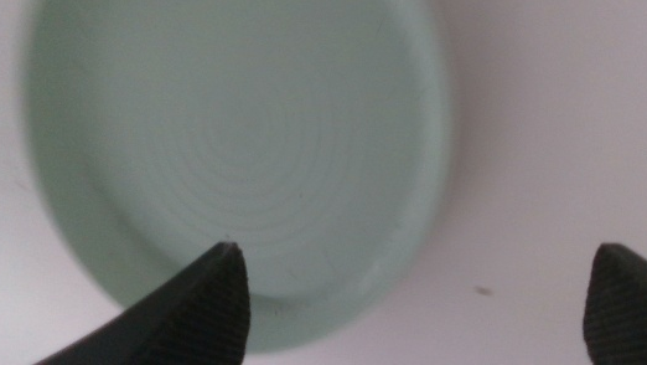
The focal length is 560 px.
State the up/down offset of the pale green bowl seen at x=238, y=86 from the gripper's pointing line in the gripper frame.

up: 11 millimetres

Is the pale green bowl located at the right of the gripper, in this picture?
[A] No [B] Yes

A

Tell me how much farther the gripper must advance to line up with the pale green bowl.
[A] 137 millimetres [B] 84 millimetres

A

